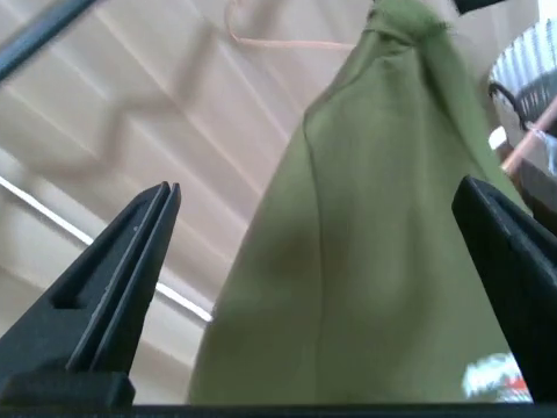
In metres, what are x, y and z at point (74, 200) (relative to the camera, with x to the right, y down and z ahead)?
(-0.293, -0.013, 0.541)

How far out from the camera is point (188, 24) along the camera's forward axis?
0.568 m

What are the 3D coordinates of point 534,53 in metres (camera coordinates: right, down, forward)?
(0.671, -0.407, 0.952)

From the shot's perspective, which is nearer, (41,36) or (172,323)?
(41,36)

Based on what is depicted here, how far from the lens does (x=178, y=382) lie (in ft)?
2.639

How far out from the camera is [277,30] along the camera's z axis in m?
0.661

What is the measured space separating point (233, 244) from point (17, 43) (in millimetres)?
465

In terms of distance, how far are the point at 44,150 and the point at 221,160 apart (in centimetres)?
27.3

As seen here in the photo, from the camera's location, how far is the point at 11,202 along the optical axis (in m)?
0.499

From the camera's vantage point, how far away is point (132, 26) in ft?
1.745

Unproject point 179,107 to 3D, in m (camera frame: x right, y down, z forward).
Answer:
(-0.161, -0.165, 0.610)

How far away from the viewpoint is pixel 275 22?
65.3 cm

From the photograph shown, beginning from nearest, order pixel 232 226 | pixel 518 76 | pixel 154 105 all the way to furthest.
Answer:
pixel 154 105 → pixel 232 226 → pixel 518 76

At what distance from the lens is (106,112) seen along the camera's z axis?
1.805ft

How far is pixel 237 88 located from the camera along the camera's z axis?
25.54 inches

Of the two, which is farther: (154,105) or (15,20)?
(154,105)

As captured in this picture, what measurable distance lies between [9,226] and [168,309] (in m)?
0.286

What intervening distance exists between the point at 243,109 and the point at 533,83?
2.740 feet

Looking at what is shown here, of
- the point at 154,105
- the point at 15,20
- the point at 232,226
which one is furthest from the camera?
the point at 232,226

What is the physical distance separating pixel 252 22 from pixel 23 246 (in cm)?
49.8

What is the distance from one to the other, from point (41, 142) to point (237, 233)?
0.367m

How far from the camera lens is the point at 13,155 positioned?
0.487 m

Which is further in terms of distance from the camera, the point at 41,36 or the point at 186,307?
the point at 186,307
